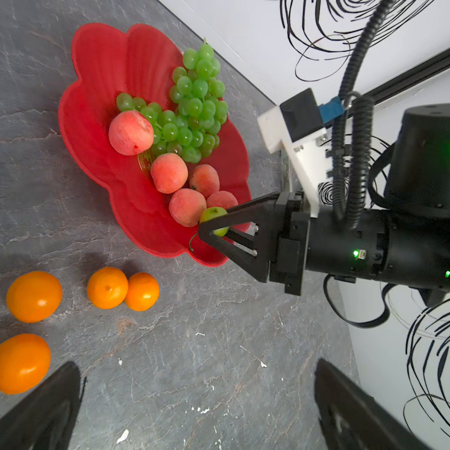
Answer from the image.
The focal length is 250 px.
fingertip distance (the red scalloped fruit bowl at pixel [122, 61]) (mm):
283
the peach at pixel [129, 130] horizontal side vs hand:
left
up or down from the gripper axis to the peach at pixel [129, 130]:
up
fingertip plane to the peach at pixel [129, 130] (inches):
7.6
